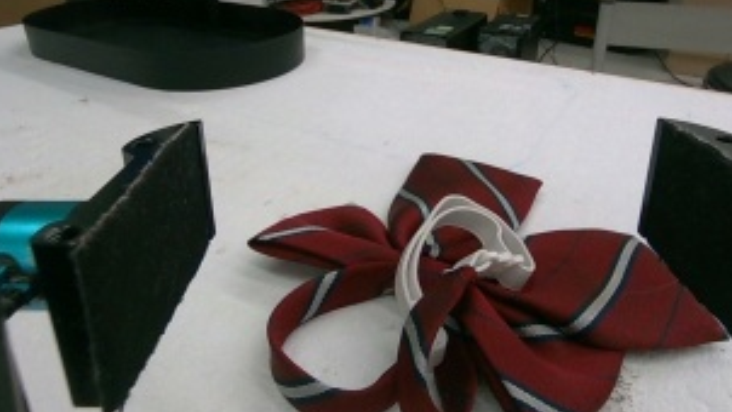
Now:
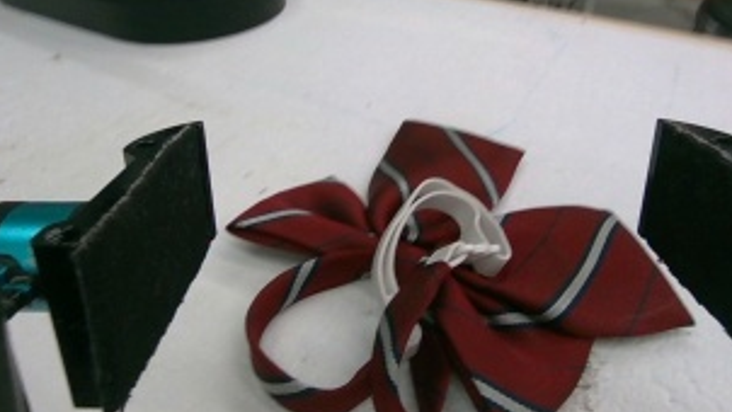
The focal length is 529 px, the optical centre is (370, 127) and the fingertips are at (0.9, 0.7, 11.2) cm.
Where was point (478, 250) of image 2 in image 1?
[502, 259]
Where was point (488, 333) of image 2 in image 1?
[515, 339]
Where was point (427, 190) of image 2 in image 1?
[448, 205]
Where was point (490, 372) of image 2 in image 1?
[520, 375]
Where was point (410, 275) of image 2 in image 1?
[434, 283]
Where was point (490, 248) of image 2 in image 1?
[514, 258]
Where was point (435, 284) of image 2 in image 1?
[460, 287]
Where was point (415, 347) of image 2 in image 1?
[440, 353]
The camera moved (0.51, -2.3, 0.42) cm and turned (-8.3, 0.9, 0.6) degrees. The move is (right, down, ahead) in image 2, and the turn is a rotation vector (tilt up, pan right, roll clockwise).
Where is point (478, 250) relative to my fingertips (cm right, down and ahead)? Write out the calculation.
Match in image 1: (502, 259)
Lens distortion: small
With the camera's turn undone = (502, 259) rotated by (8.3, -0.9, -0.6) degrees = (491, 178)
Shift in y = 178 − 250 = -72 px
Pixels from centre = 178 − 127 = 51 px
Depth = (focal length × move down − pixels from centre × move ahead) ÷ shift = (529 × (-2.3) − 51 × 0.42) ÷ (-72) = (-1216.7 − 21.42) ÷ (-72) = -1238.12 ÷ (-72) = 17.2 cm
Right of the camera = (x − centre x) × depth ÷ focal length = (478 − 370) × 17.2 ÷ 529 = 3.5 cm
Down from the camera = (y − centre y) × depth ÷ focal length = (250 − 127) × 17.2 ÷ 529 = 4.0 cm
From the fingertips = (right, down, depth) − fingertips = (3.5, 4.0, 17.2) − (0.9, 0.7, 11.2) = (2.6, 3.3, 6.0) cm
Between the fingers? no
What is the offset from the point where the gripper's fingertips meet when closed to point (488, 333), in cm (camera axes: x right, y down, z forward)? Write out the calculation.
Match in image 1: (515, 339)
Lens distortion: small
With the camera's turn undone = (515, 339) rotated by (8.3, -0.9, -0.6) degrees = (502, 252)
Shift in y = 252 − 333 = -81 px
Pixels from centre = 252 − 127 = 125 px
Depth = (focal length × move down − pixels from centre × move ahead) ÷ shift = (529 × (-2.3) − 125 × 0.42) ÷ (-81) = (-1216.7 − 52.5) ÷ (-81) = -1269.2 ÷ (-81) = 15.7 cm
Right of the camera = (x − centre x) × depth ÷ focal length = (488 − 370) × 15.7 ÷ 529 = 3.5 cm
Down from the camera = (y − centre y) × depth ÷ focal length = (333 − 127) × 15.7 ÷ 529 = 6.1 cm
From the fingertips = (right, down, depth) − fingertips = (3.5, 6.1, 15.7) − (0.9, 0.7, 11.2) = (2.6, 5.4, 4.5) cm
Between the fingers? no
